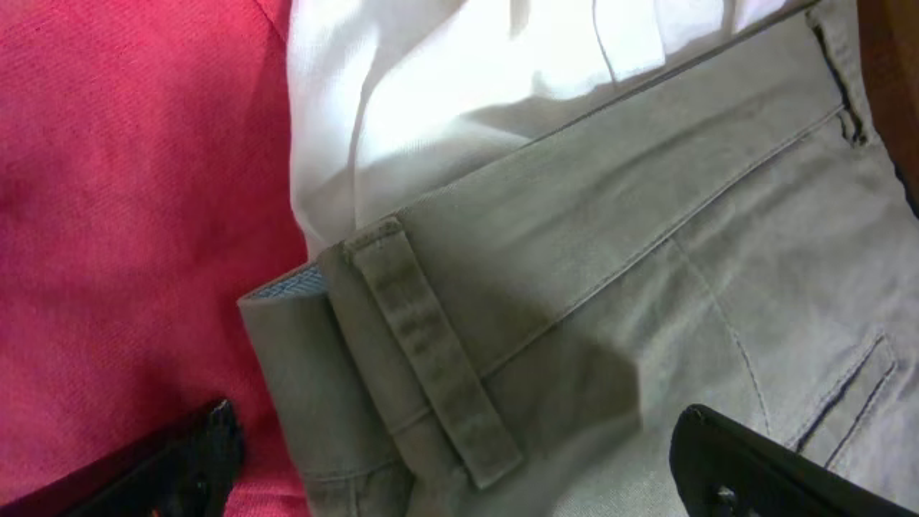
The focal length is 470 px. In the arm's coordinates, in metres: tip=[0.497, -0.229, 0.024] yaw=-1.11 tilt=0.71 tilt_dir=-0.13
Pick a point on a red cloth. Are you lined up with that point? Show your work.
Red cloth: at (148, 229)
Spot straight below the gripper: (454, 427)
Gap right in the image ~ -0.060 m
Gap up in the image ~ 0.040 m
Image right, in the arm's axes = (cos(yaw), sin(yaw)) = (cos(-1.11), sin(-1.11)) = (0.445, -0.896)
Image up, in the arm's axes = (-sin(yaw), cos(yaw)) = (0.896, 0.445)
Move = gap right * image right + gap up * image up = -0.060 * (0.445, -0.896) + 0.040 * (0.896, 0.445) = (0.009, 0.072) m
Target = tip + move = (0.497, -0.229) + (0.009, 0.072) = (0.506, -0.157) m
Length of the move = sqrt(0.009**2 + 0.072**2) = 0.073 m
Lined up (within 0.02 m)? 0.073 >= 0.02, so no
